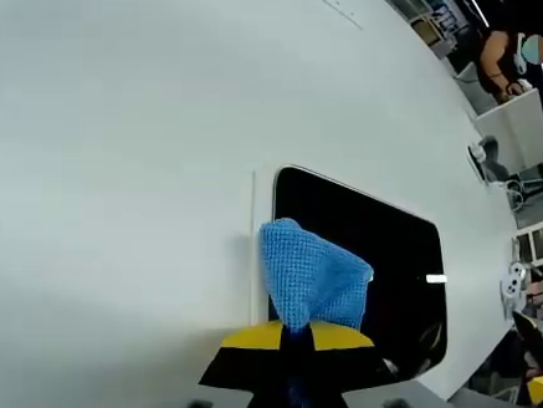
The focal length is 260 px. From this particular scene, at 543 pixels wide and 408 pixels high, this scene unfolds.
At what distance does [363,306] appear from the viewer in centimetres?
13.1

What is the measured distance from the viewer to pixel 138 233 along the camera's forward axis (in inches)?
4.52

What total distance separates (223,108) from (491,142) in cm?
91.2

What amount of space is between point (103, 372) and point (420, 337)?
0.252 metres

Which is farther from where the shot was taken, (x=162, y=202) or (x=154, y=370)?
(x=162, y=202)

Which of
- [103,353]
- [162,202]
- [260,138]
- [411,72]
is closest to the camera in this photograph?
[103,353]

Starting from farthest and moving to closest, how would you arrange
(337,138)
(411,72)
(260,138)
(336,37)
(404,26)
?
1. (404,26)
2. (411,72)
3. (336,37)
4. (337,138)
5. (260,138)

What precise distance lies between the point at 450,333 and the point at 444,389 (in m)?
0.074

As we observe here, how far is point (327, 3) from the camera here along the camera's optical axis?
0.351m

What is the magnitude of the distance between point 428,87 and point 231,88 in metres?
0.573

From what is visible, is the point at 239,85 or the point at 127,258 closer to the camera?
the point at 127,258

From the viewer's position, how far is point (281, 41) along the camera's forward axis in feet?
0.745

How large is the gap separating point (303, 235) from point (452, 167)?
44.0 cm

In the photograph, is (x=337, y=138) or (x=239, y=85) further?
(x=337, y=138)

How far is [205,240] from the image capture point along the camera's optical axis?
13.2 cm

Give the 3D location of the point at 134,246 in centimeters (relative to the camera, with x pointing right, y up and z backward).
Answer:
(-6.5, -2.0, -11.2)

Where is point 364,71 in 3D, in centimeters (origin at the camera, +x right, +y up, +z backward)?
(12.2, 18.0, -30.7)

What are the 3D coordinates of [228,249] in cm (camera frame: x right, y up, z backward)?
(-2.3, -2.4, -13.7)

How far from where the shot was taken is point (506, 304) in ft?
1.466

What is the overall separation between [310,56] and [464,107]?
1.066 m

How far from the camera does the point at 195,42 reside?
0.557 ft

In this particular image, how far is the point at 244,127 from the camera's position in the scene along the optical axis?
0.168 meters

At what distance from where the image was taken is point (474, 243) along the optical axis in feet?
1.215
